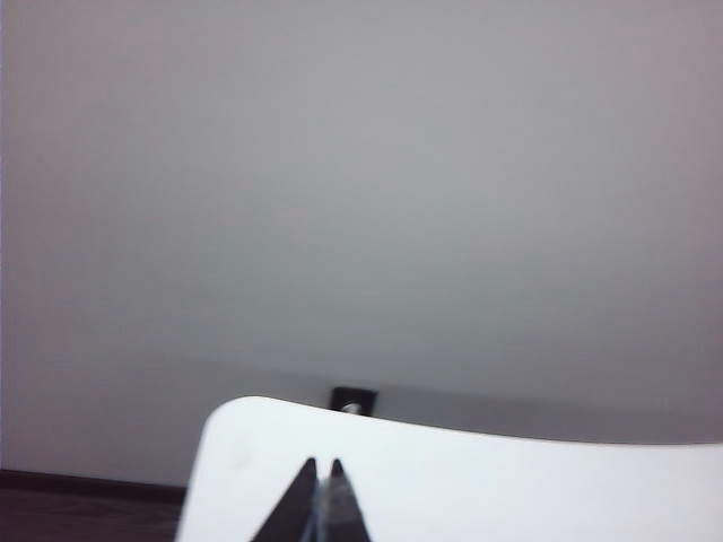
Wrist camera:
So how far away from us is the spot at pixel (x=584, y=369) in this picture?
=> 1.013 metres.
If I drew a straight line from the small dark fitting at (x=353, y=399) to the spot at pixel (x=220, y=488), how long would it be?
=> 0.584 metres.
Along the viewing direction, how far away is the spot at pixel (x=694, y=181)?
=> 0.802 metres.
Find the depth of the small dark fitting at (x=353, y=399).
=> 1.045 metres.
